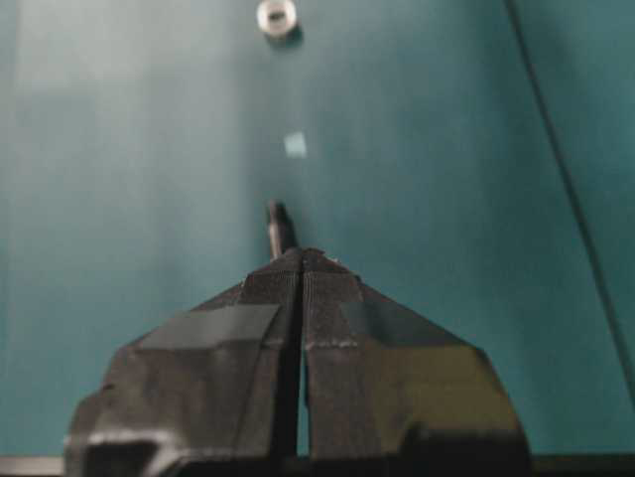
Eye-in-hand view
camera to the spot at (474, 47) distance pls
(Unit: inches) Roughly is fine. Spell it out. Sixteen inches
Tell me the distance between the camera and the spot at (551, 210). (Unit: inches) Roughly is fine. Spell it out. Fifteen inches
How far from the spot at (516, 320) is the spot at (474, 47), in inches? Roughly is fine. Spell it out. Seven inches
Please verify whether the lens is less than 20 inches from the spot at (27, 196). Yes
